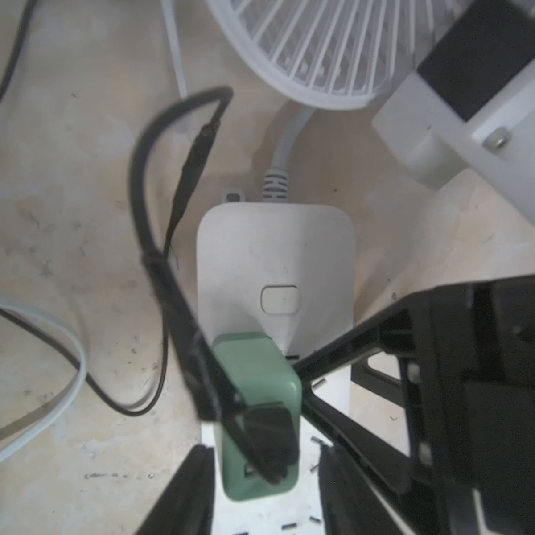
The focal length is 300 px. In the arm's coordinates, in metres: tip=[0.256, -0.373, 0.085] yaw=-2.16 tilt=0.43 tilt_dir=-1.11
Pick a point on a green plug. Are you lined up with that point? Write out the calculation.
Green plug: pixel (256, 393)
Where the gripper would land: (251, 441)
Error right in the image: about 0.001 m
Error up in the image: about 0.017 m
Image right, in the arm's axes = (cos(yaw), sin(yaw)) = (cos(-2.16), sin(-2.16)) = (-0.556, -0.831)
Image up, in the arm's axes = (-sin(yaw), cos(yaw)) = (0.831, -0.556)
Move = error right * image right + error up * image up = 0.001 * (-0.556, -0.831) + 0.017 * (0.831, -0.556) = (0.014, -0.010) m
Target = tip + move = (0.256, -0.373) + (0.014, -0.010) = (0.270, -0.383) m
Distance to move = sqrt(0.014^2 + (-0.010)^2) = 0.017 m
Lined up (within 0.02 m)? 0.017 < 0.02, so yes
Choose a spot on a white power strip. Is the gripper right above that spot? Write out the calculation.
White power strip: pixel (277, 249)
Where the gripper would land: (251, 441)
Error right in the image: about 0.018 m
Error up in the image: about 0.055 m
Image right, in the arm's axes = (cos(yaw), sin(yaw)) = (cos(-2.16), sin(-2.16)) = (-0.556, -0.831)
Image up, in the arm's axes = (-sin(yaw), cos(yaw)) = (0.831, -0.556)
Move = error right * image right + error up * image up = 0.018 * (-0.556, -0.831) + 0.055 * (0.831, -0.556) = (0.036, -0.046) m
Target = tip + move = (0.256, -0.373) + (0.036, -0.046) = (0.292, -0.419) m
Distance to move = sqrt(0.036^2 + (-0.046)^2) = 0.058 m
Lined up (within 0.02 m)? 0.058 >= 0.02, so no
